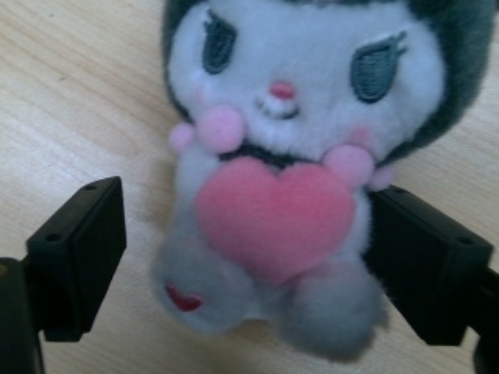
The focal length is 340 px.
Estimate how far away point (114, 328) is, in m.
0.125
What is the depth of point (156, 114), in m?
0.115
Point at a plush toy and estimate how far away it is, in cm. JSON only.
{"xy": [318, 84], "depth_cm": 8.1}
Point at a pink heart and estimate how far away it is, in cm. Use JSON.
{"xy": [275, 217], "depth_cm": 8.2}
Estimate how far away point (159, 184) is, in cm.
11.8
